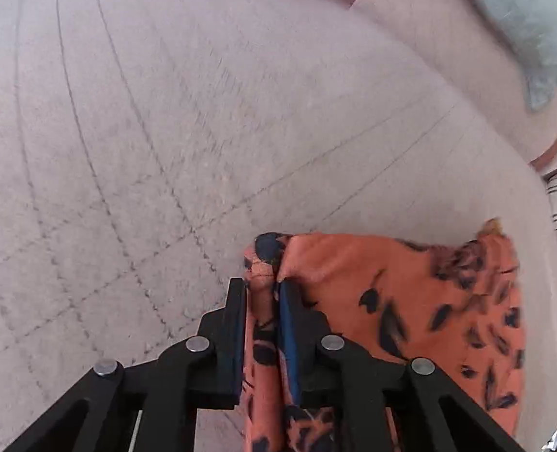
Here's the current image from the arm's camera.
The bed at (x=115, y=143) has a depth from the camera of 14.1 centimeters.
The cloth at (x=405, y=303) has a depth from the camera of 13.6 centimeters.
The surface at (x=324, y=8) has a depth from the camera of 28.9 centimeters.
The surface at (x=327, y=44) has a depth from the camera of 26.0 centimeters.
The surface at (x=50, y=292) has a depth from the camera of 10.8 centimeters.
